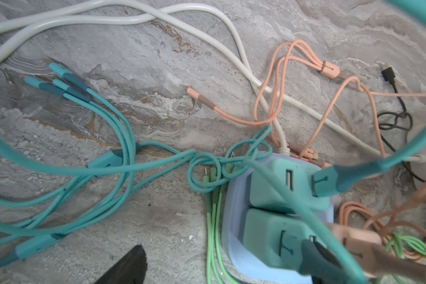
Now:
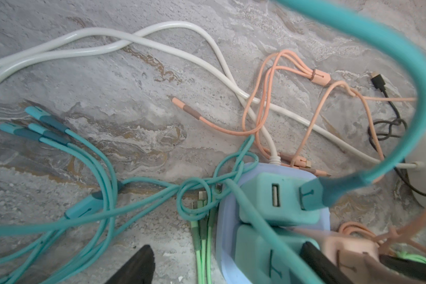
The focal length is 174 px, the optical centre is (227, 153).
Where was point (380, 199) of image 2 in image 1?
[381, 183]
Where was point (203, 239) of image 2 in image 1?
[214, 203]
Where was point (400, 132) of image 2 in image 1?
[405, 124]
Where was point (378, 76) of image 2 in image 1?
[389, 68]
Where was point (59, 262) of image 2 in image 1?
[78, 211]
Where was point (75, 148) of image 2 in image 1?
[97, 106]
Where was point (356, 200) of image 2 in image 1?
[359, 182]
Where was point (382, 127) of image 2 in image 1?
[388, 119]
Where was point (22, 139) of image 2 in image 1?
[46, 94]
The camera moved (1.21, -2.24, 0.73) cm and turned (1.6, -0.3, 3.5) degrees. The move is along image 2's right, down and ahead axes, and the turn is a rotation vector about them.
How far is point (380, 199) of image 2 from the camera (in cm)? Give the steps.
In image 1: (381, 183)
Lens distortion: small
Corrected for the turn = (381, 183) rotated by (-1.6, 0.3, -3.5) degrees = (385, 179)
Shift in y = 179 − 199 = -20 px
Pixels from centre = 179 − 153 = 26 px
Depth = (focal length × move down − pixels from centre × move ahead) / shift = (174 × (-2.24) − 26 × 0.73) / (-20) = (-389.76 − 18.98) / (-20) = -408.74 / (-20) = 20.4 cm
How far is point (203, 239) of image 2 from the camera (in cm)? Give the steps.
In image 1: (214, 203)
Lens distortion: small, but non-square pixels can throw off triangulation
Depth by eye ≈ 15.6 cm
